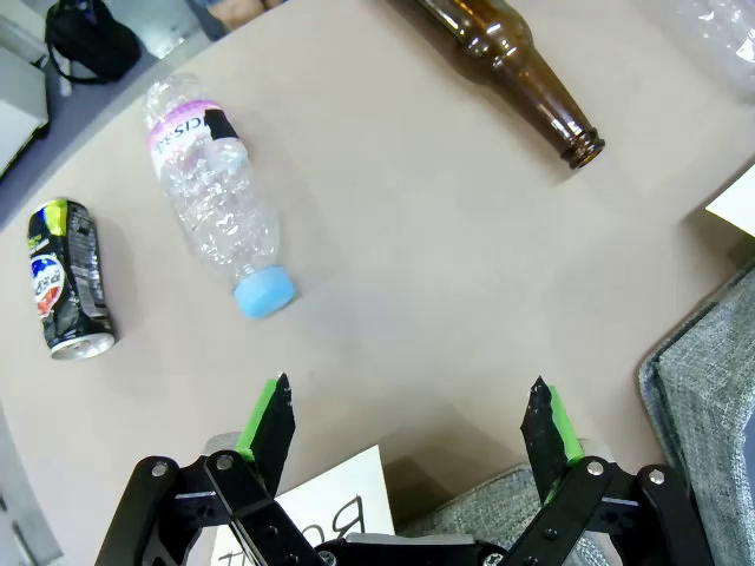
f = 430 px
How far apart, point to point, are the colourful label at (47,283) and the blue cap at (264,291)? Tell me briefly.
Answer: My estimate is 17.1cm.
how wide is the blue cap, more than 2cm? Return a boolean.
Answer: True
Say the depth of the blue cap. Tell me briefly.
Answer: Somewhere near 22.2cm.
